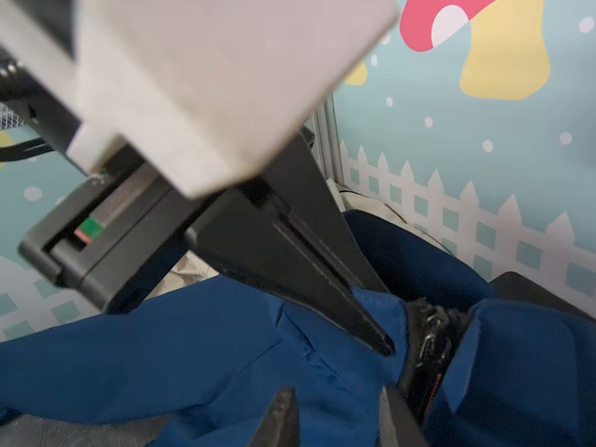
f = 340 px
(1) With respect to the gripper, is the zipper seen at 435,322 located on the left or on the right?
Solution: Right, I think.
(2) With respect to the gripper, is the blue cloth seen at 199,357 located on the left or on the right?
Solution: Left, I think.
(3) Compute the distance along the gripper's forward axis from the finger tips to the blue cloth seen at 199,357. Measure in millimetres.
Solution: About 199 millimetres along the axis.
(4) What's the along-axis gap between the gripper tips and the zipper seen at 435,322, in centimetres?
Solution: Around 2.2 centimetres forward.
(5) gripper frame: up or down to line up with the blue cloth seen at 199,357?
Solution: Move down.
